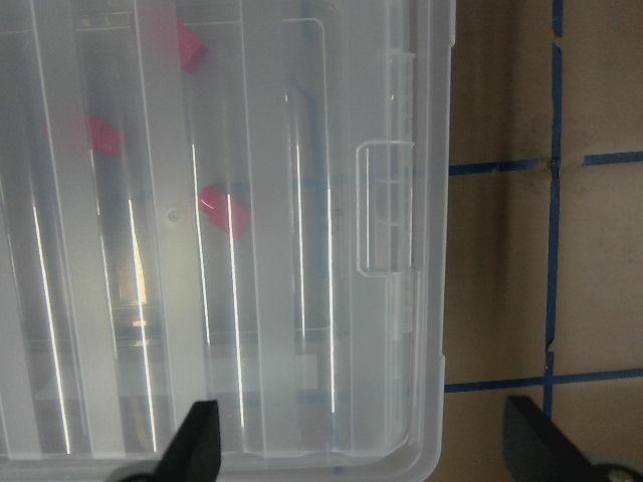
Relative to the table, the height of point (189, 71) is 0.141 metres.
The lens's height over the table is 0.469 metres.
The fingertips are 0.325 metres off the table.
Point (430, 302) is 0.182 metres above the table.
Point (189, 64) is 0.141 metres above the table.
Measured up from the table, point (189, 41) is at 0.141 metres.
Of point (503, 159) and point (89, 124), point (89, 124) is higher.
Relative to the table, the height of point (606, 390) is 0.000 metres.
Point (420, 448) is 0.180 metres above the table.
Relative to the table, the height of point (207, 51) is 0.141 metres.
